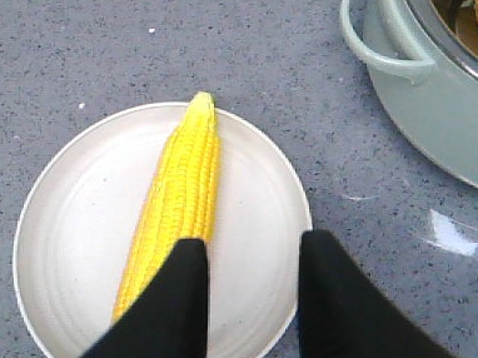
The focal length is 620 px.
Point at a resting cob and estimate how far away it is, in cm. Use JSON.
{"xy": [178, 212], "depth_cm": 38.7}
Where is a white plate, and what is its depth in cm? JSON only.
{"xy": [83, 205], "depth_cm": 43.4}
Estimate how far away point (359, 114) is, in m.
0.467
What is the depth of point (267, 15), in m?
0.510
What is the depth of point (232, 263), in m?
0.417
